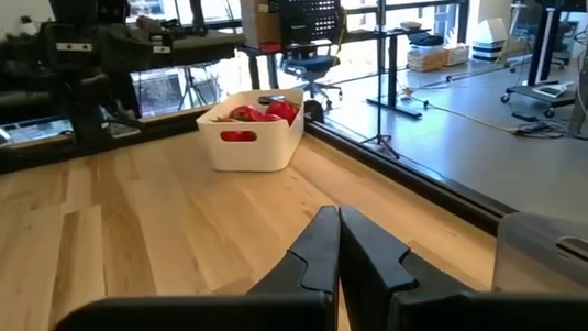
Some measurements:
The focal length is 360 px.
Please determine how far apart pixel 281,197 and pixel 414,145 are. Measure in centimetres. Digits only.
240.4
How far are pixel 347,196 and pixel 252,231 from each other (centimetres)? Digits only.
13.4
I need to know if pixel 347,196 is closer than 67 centimeters to the camera.
yes
dist pixel 228,4 to pixel 328,240 (centimetres)? Digits only.
373.2
How far away does pixel 328,240 sit from the point where this was shot (centimetres)? Digits only.
7.9
Do you think pixel 491,30 or pixel 228,4 is closer to the camera?
pixel 228,4
